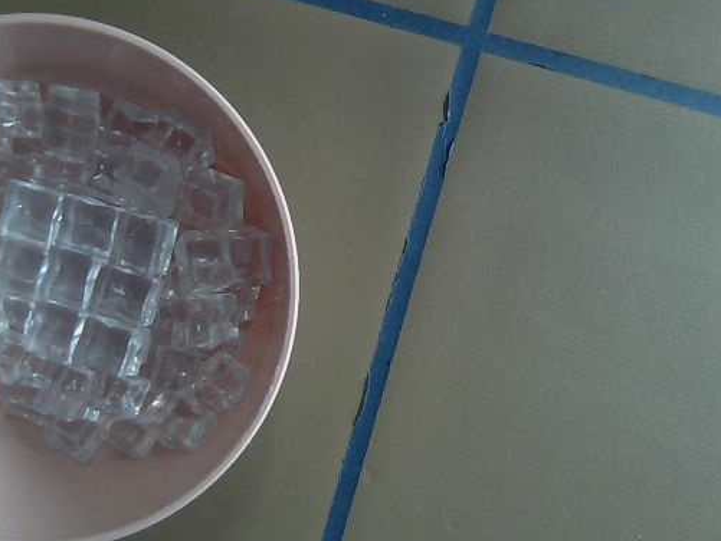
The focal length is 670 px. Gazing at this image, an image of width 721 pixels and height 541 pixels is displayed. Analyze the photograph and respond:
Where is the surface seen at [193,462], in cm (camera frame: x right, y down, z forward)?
(-7.1, 8.2, 28.0)

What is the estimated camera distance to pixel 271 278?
0.294 meters

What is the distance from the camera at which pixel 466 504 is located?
341 mm

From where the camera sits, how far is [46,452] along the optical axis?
0.301m

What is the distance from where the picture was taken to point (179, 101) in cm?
27.6

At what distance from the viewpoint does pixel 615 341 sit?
1.121ft

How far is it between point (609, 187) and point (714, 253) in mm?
63

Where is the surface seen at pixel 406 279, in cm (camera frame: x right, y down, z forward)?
(2.3, 0.5, 33.9)

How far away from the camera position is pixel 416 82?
1.112ft

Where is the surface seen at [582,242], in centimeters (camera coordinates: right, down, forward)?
(11.2, -1.4, 34.1)

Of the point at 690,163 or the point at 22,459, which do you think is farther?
the point at 690,163

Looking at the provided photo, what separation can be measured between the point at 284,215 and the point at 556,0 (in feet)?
0.636

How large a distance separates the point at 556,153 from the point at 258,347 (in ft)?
0.582

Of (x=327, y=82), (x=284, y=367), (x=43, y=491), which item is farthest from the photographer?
(x=327, y=82)

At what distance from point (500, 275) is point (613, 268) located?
0.187ft

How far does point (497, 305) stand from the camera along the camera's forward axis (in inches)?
13.40

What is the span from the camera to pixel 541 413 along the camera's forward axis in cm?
34.1

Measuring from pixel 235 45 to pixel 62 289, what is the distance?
0.149 m

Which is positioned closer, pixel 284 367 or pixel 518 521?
pixel 284 367

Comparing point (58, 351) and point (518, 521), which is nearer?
point (58, 351)

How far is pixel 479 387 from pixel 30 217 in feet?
0.744

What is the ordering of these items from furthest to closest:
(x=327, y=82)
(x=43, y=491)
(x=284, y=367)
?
(x=327, y=82)
(x=43, y=491)
(x=284, y=367)

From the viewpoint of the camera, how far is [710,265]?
342mm
